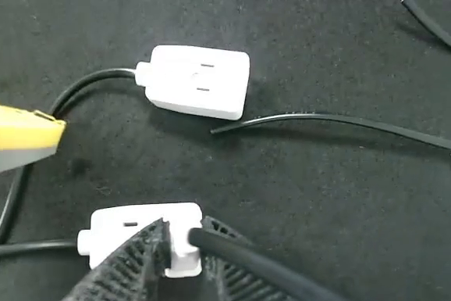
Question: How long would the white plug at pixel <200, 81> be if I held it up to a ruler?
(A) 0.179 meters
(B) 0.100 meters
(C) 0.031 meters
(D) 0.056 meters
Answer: (D)

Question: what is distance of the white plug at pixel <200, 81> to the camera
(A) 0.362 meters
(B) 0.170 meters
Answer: (B)

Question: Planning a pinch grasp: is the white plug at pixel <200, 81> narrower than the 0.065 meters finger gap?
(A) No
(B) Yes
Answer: (B)

